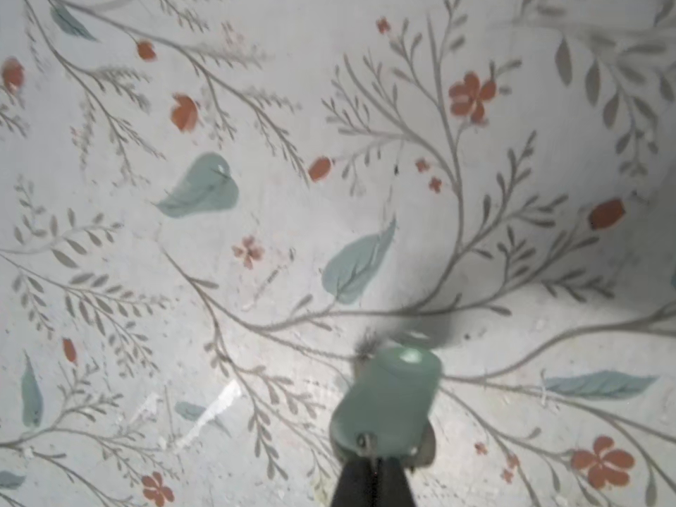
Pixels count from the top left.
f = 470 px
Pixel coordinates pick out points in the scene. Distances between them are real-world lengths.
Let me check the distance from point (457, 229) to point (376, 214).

25 mm

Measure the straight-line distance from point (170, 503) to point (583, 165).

191 mm

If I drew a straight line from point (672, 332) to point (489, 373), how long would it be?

51 mm

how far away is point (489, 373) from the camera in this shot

144 mm

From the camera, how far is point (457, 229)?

139 mm

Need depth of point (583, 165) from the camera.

123 mm

